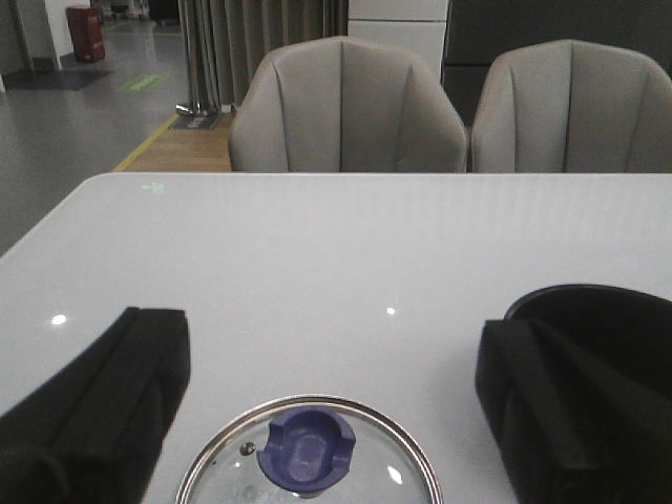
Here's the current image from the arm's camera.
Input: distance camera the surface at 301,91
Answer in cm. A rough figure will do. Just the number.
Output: 112
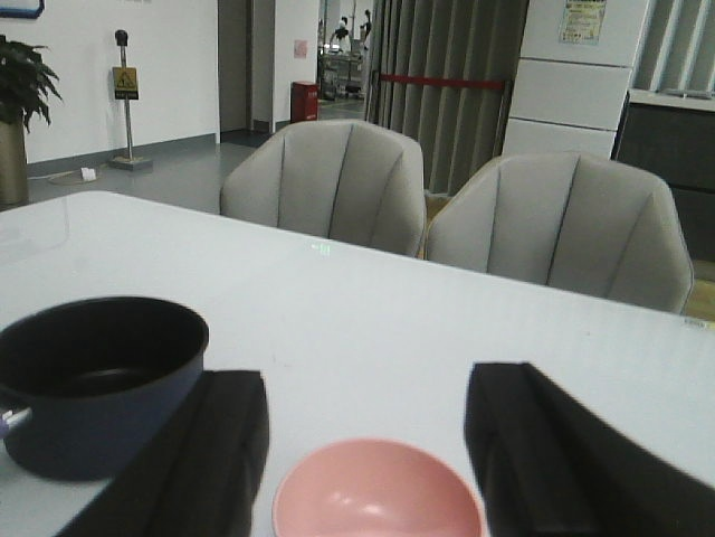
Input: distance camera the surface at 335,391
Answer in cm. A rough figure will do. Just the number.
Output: 57
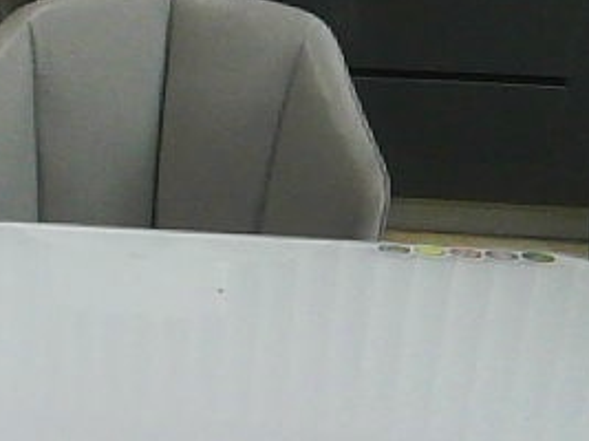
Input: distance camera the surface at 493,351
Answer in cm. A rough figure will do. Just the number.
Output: 72
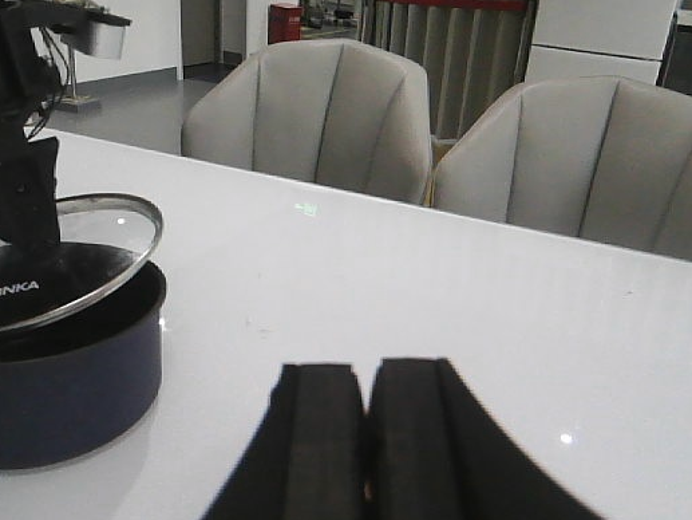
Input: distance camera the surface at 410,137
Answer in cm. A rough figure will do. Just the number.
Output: 114
